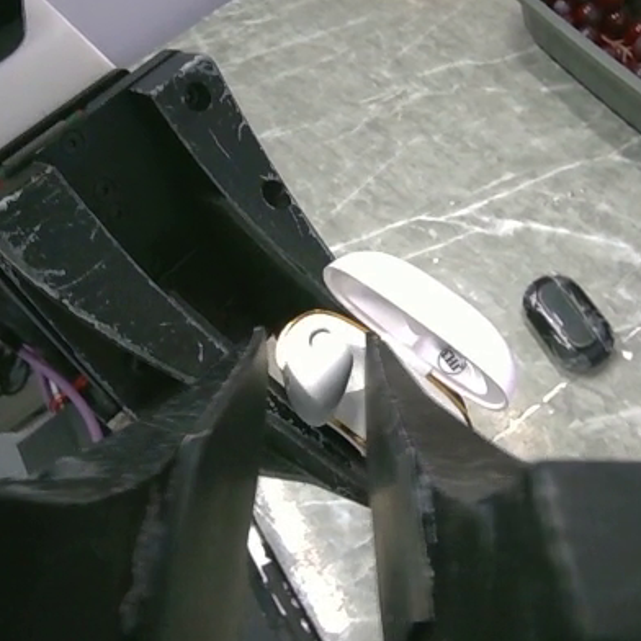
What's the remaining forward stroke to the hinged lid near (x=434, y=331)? About 0.8 cm along the axis.
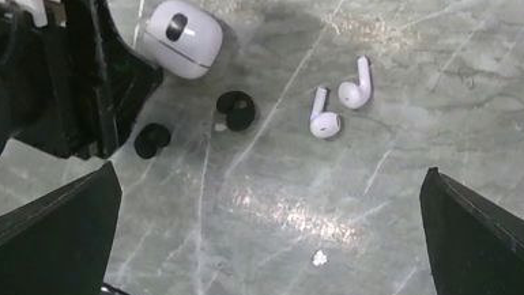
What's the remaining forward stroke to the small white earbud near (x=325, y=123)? About 12.0 cm along the axis.
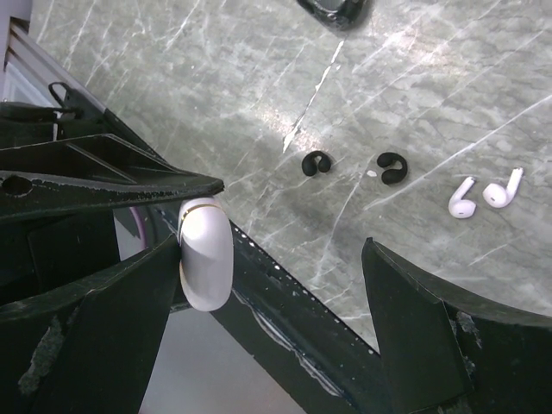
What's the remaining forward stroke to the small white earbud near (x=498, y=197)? About 7.6 cm along the axis.
